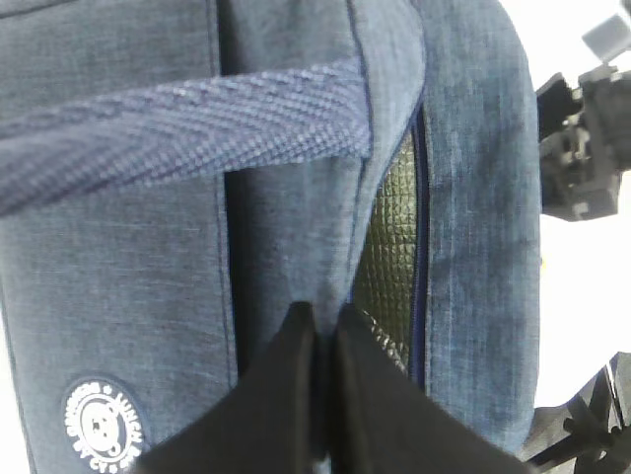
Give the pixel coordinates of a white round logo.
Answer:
(102, 428)

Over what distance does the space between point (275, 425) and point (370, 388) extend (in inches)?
0.79

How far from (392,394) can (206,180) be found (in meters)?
0.070

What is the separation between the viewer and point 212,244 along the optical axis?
0.124 metres

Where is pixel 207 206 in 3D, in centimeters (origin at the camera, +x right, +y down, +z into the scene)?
(-2.8, -0.4, 12.2)

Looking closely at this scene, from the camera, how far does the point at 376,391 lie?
8.0 centimetres

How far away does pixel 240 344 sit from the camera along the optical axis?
0.428 ft

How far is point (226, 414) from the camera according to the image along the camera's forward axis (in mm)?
71

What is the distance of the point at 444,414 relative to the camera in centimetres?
7.3

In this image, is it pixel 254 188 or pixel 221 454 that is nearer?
pixel 221 454

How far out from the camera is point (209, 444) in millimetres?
61

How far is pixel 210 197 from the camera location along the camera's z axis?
0.121 m

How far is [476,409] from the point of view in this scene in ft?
0.441

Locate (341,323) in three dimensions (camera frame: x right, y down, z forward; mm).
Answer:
(5, 22, 106)

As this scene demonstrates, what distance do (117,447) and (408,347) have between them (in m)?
0.087

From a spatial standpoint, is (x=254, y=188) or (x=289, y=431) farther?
(x=254, y=188)
